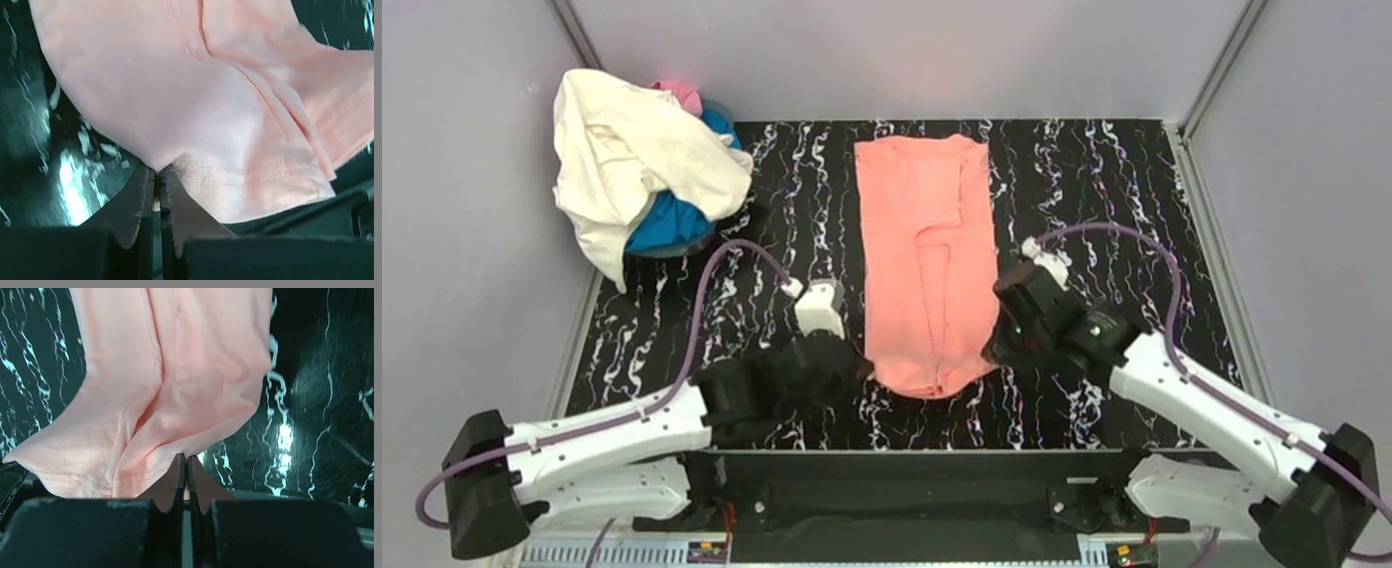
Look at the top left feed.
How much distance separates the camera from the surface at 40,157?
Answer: About 237 mm from the camera.
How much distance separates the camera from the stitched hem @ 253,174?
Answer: About 179 mm from the camera.
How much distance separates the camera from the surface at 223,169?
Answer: About 170 mm from the camera.
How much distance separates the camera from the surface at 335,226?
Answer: About 381 mm from the camera.
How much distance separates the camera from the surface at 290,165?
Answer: About 185 mm from the camera.
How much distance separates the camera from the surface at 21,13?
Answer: About 227 mm from the camera.
